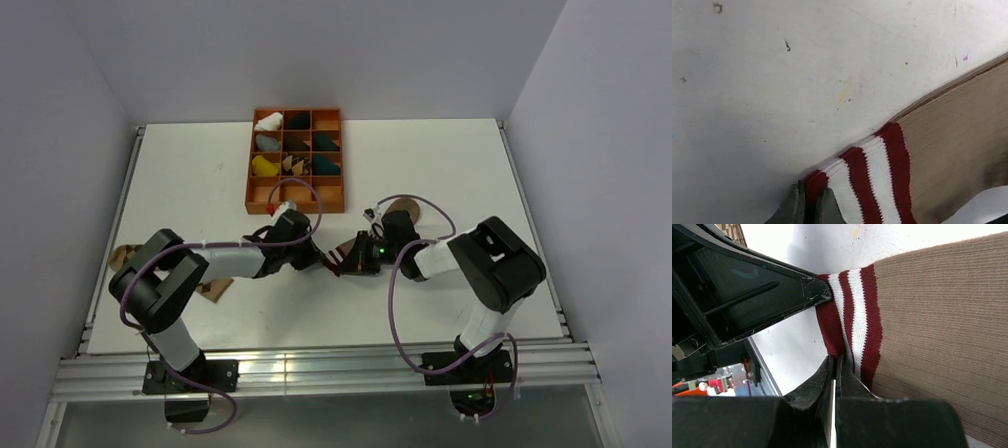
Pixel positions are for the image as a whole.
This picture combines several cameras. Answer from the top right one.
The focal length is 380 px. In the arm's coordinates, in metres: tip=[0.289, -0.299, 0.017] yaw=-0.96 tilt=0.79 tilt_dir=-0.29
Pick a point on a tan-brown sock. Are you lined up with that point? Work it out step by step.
Tan-brown sock: pixel (988, 132)
Spot straight below the gripper: (805, 187)
Gap right in the picture ≈ 0.121 m
Gap up in the picture ≈ -0.003 m
Picture right, in the arm's axes = (cos(yaw), sin(yaw)) = (cos(-0.96), sin(-0.96)) = (0.574, -0.819)
Picture up, in the arm's axes = (-sin(yaw), cos(yaw)) = (0.819, 0.574)
Move = gap right × picture right + gap up × picture up = 0.121 × (0.574, -0.819) + (-0.003) × (0.819, 0.574) = (0.067, -0.101) m
New position = tip + move = (0.289, -0.299) + (0.067, -0.101) = (0.356, -0.400) m
Distance to move = √(0.067² + (-0.101)²) = 0.121 m
Lined up (within 0.02 m)? 0.121 ≥ 0.02, so no
